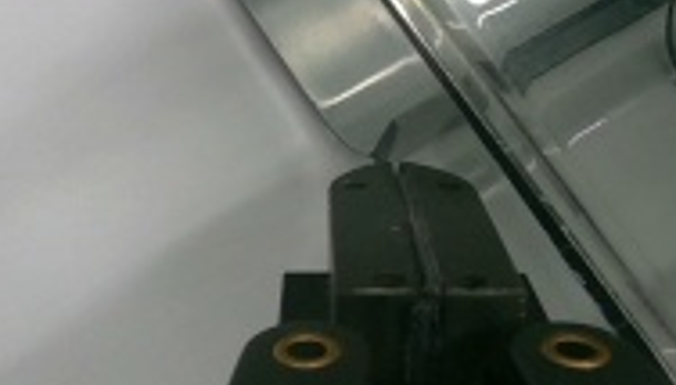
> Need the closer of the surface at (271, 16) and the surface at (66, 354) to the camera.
surface at (66, 354)
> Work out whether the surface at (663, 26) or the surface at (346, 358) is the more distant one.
surface at (663, 26)
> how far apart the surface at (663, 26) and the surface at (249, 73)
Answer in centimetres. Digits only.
7.7
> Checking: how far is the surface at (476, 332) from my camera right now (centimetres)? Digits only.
8.3
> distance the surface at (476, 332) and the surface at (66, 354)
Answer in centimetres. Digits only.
6.6
